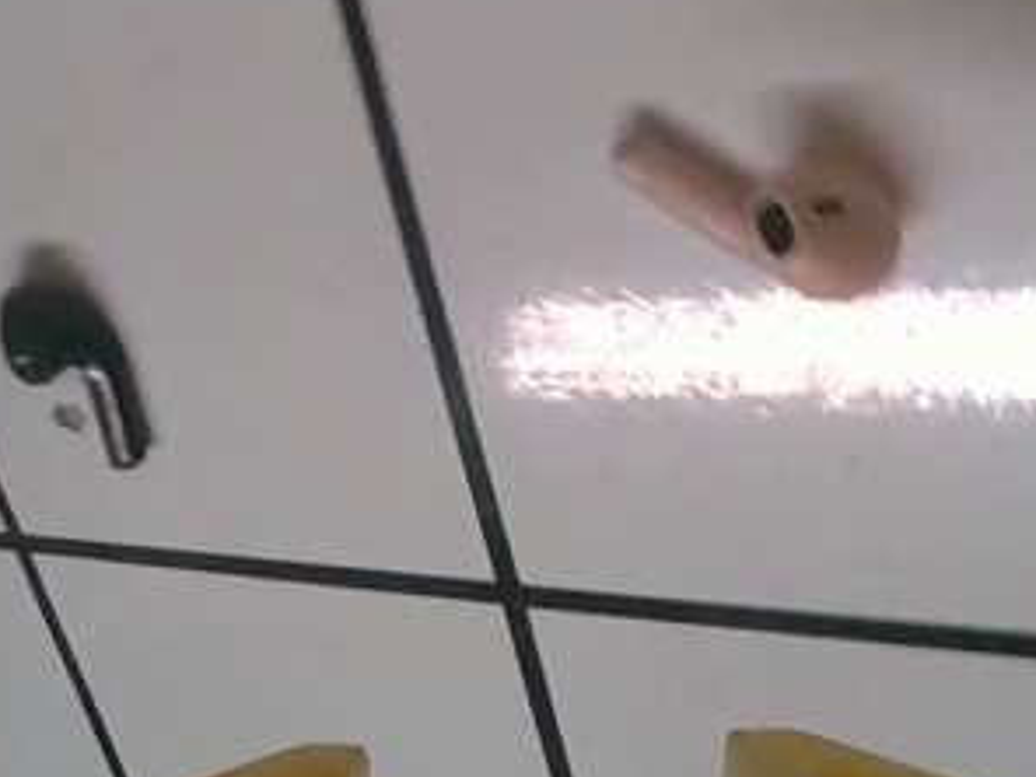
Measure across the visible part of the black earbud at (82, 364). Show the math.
Actual size ≈ 2.9 cm
Opposite edges: (7, 293), (149, 428)
Apparent size = √((149 - 7)² + (428 - 293)²) = 196 px
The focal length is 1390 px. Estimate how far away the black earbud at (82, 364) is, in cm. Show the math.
Depth = focal length · actual size / apparent size = 1390 · 2.9 / 196 = 20.6 cm
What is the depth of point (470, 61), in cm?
15.9
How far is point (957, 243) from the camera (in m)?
0.143
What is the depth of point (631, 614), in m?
0.187
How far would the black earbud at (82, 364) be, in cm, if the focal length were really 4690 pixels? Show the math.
Depth = focal length · actual size / apparent size = 4690 · 2.9 / 196 = 69.4 cm
